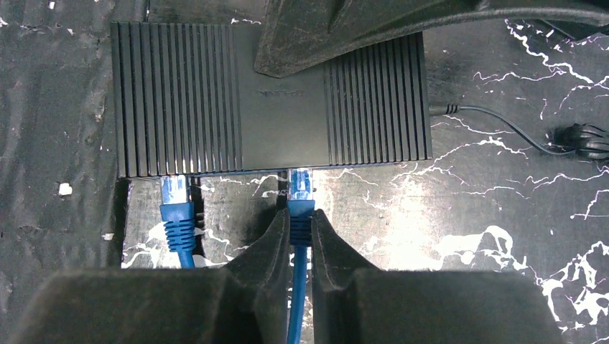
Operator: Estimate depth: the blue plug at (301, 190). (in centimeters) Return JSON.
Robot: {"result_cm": 14.4}
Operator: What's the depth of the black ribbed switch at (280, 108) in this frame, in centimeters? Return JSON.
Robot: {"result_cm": 13.7}
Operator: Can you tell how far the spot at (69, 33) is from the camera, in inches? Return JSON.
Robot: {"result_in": 5.9}
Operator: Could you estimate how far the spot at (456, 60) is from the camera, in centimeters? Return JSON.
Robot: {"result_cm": 18.2}
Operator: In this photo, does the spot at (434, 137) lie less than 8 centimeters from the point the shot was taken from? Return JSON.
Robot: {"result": false}
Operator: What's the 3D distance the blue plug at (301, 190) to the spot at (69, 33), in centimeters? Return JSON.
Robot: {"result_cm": 13.7}
